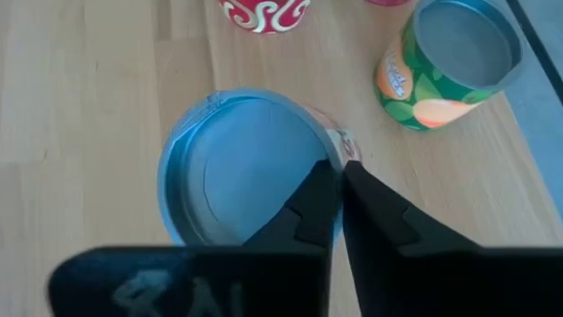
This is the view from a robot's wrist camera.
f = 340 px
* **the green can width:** 56mm
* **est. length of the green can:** 83mm
